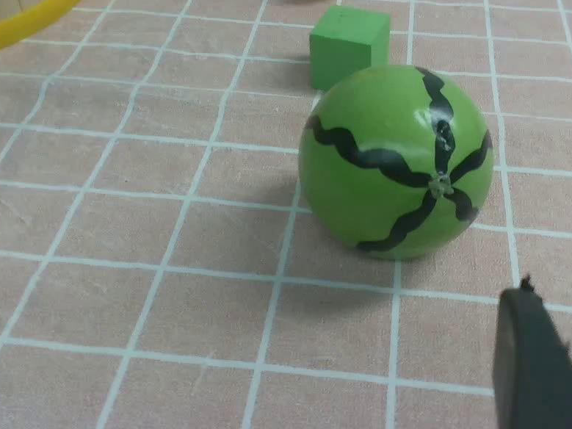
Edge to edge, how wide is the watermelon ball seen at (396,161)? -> 72 mm
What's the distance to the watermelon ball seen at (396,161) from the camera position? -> 225 mm
